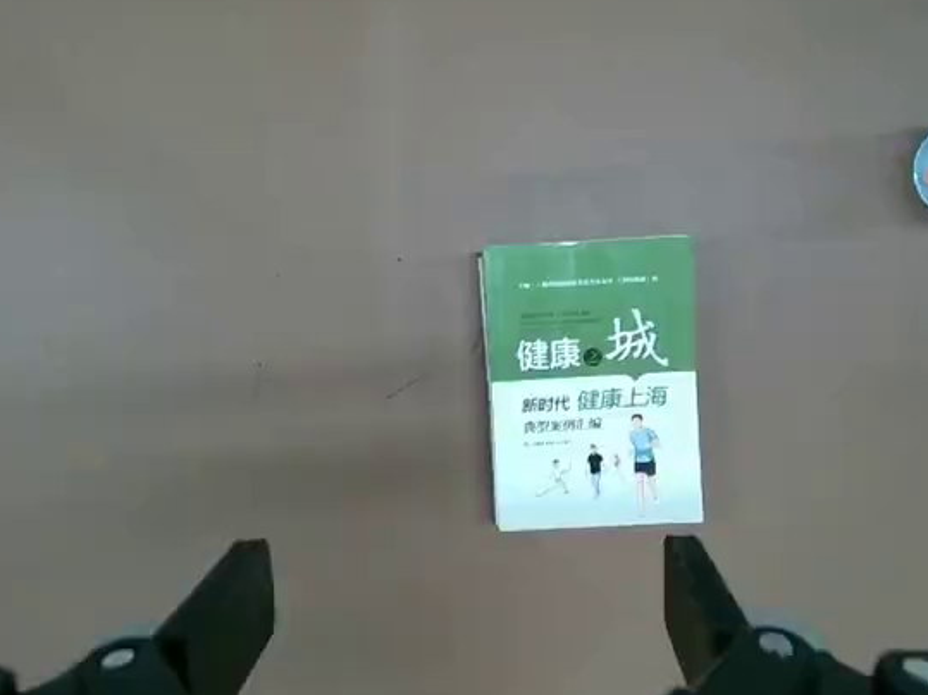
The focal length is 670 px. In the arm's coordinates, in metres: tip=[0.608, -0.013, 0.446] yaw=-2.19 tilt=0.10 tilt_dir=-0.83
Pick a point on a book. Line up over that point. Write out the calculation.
Book: pixel (589, 320)
Going straight down, the gripper lands at: (491, 365)
Error right in the image ≈ 0.081 m
Error up in the image ≈ 0.037 m
Image right, in the arm's axes = (cos(yaw), sin(yaw)) = (cos(-2.19), sin(-2.19)) = (-0.580, -0.814)
Image up, in the arm's axes = (-sin(yaw), cos(yaw)) = (0.814, -0.580)
Move = error right * image right + error up * image up = 0.081 * (-0.580, -0.814) + 0.037 * (0.814, -0.580) = (-0.017, -0.087) m
Goal = tip + move = (0.608, -0.013) + (-0.017, -0.087) = (0.591, -0.100) m
Length of the move = sqrt((-0.017)^2 + (-0.087)^2) = 0.089 m
Already lined up (within 0.02 m)? 0.089 >= 0.02, so no
